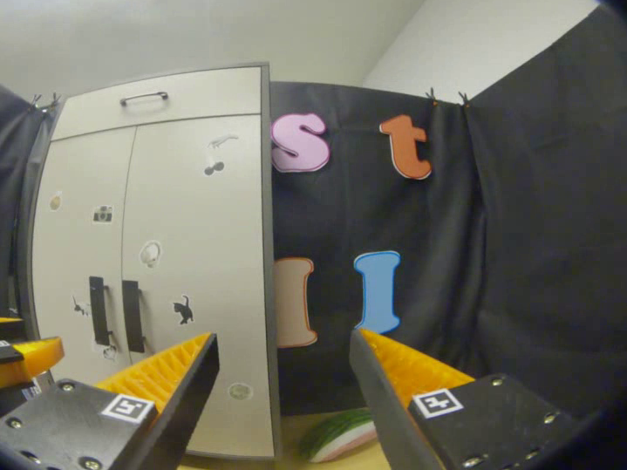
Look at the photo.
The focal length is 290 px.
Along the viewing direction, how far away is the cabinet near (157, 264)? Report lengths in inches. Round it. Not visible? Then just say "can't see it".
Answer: ~16 inches
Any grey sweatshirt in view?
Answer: no
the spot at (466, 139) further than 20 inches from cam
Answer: yes
